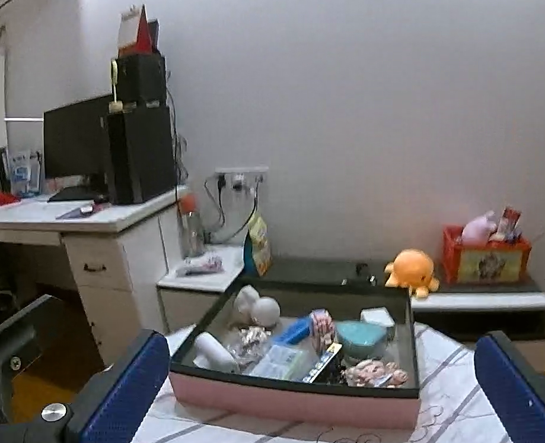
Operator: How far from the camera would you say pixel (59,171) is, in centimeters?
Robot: 165.4
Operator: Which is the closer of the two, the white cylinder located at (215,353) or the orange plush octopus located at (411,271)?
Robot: white cylinder
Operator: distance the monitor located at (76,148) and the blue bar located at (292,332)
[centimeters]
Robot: 155.3
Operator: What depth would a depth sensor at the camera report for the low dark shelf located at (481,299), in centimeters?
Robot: 110.6
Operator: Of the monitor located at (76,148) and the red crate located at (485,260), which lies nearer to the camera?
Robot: red crate
